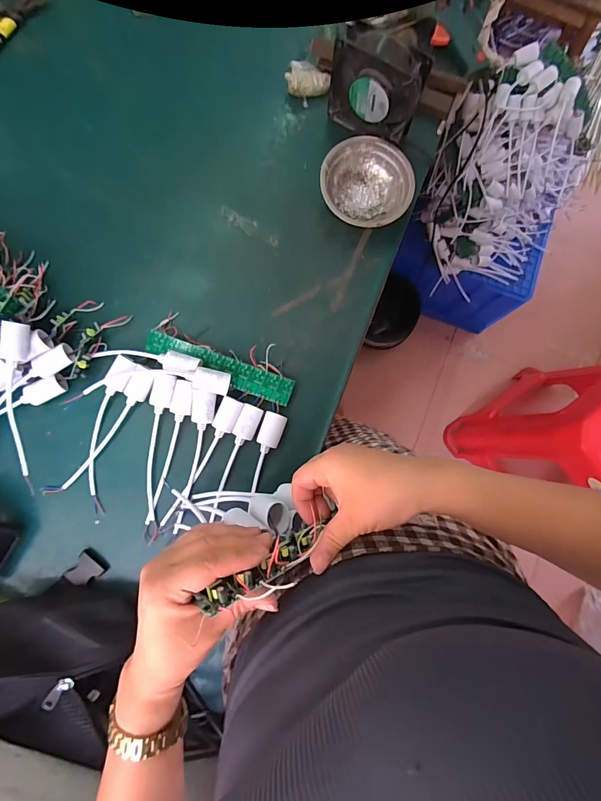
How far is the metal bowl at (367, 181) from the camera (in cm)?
56.6
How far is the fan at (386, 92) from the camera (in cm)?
54.3
